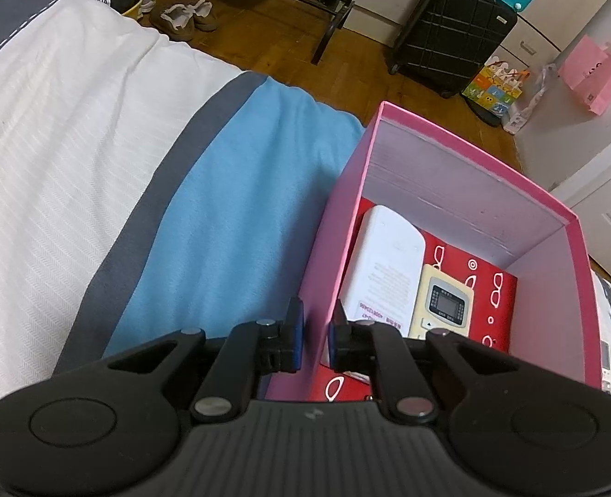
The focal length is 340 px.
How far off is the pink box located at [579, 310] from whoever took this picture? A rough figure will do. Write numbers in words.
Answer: Twenty centimetres
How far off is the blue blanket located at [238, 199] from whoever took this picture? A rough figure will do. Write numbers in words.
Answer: Twenty-five centimetres
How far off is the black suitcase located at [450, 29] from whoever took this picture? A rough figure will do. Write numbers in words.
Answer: One hundred four centimetres
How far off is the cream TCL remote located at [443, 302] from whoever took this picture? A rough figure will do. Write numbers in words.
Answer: Twenty-four centimetres
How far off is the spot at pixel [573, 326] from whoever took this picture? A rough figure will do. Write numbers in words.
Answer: Twenty centimetres
